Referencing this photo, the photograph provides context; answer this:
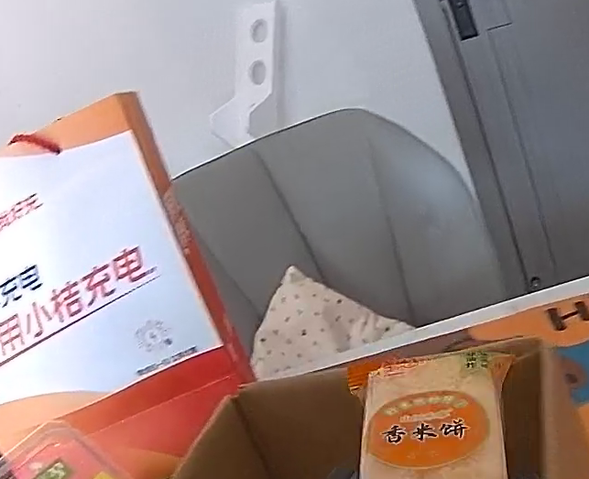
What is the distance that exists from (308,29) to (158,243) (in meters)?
1.528

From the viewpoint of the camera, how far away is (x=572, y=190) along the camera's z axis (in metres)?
1.843

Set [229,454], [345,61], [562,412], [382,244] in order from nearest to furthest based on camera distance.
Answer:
[562,412] → [229,454] → [382,244] → [345,61]

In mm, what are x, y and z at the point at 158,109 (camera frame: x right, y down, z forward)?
(-413, -388, 1996)

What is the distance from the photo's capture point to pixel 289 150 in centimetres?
101.2

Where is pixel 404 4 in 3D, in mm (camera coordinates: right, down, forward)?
(277, -649, 1785)

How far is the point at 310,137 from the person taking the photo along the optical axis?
1013 mm

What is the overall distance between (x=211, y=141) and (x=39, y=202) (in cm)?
157.4

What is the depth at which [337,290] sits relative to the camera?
3.217 feet

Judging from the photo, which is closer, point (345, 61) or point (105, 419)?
point (105, 419)

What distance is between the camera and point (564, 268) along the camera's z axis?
1915 mm

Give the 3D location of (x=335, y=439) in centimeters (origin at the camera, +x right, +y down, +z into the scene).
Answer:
(1.8, 9.3, 31.3)

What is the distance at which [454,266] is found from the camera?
37.20 inches

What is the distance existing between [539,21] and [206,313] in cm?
158.6

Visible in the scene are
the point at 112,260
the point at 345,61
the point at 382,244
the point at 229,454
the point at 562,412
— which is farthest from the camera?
the point at 345,61

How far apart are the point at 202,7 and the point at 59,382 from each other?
1.620 meters

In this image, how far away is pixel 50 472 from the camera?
1.144 ft

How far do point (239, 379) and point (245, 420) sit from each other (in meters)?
0.162

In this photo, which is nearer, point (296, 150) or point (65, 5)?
point (296, 150)

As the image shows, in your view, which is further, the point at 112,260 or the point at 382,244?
the point at 382,244

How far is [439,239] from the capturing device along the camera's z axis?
950mm

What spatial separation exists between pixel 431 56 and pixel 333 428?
1.651 meters

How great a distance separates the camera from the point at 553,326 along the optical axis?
0.472 m
